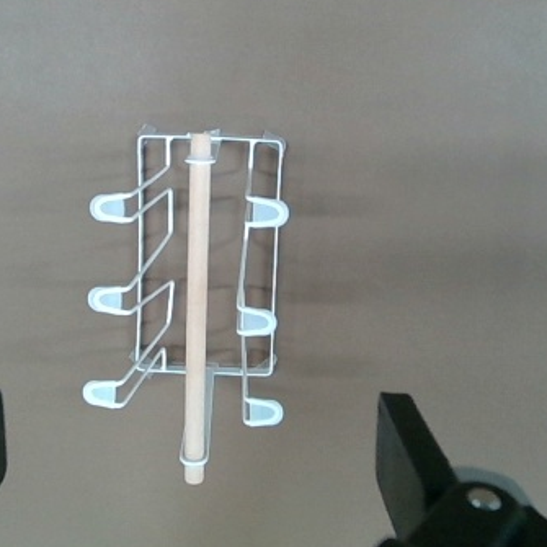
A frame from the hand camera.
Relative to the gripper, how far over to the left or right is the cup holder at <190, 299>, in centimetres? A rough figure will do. Left: 2 centimetres.
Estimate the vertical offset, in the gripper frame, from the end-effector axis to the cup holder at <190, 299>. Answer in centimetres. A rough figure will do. Down: 3 centimetres.
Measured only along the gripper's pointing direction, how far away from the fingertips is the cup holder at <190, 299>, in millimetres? About 264 millimetres.
